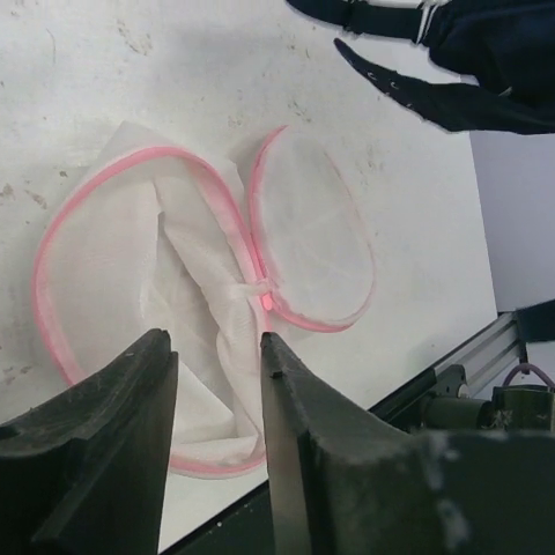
With the gripper as reference, the lid at (308, 224) sits to the right.
Measured along the approach axis, the fingertips are short of the laundry bag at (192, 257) by 118 millimetres.
With respect to the fingers, the laundry bag is located on the left.
Only counting the approach direction, the lid at (308, 224) is forward of the fingertip plane by 210 millimetres.
